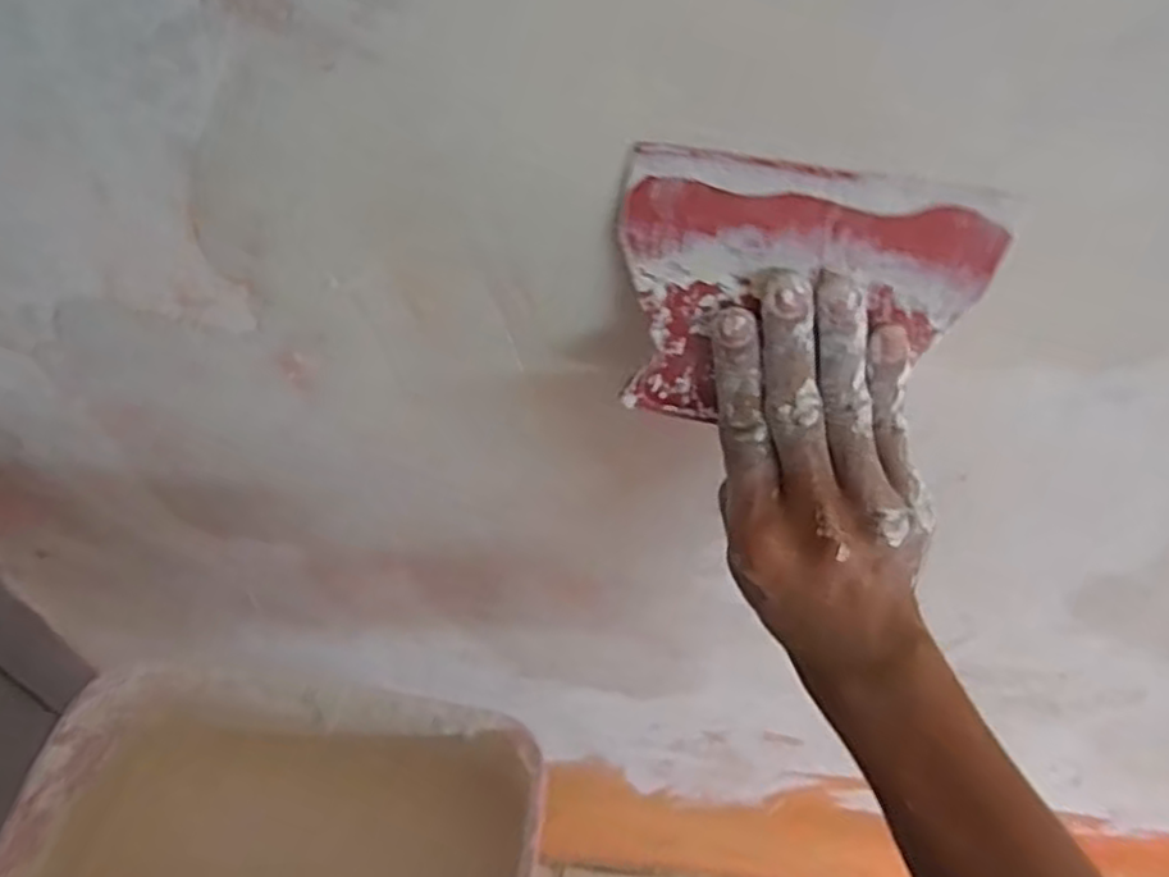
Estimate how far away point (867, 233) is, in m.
0.302
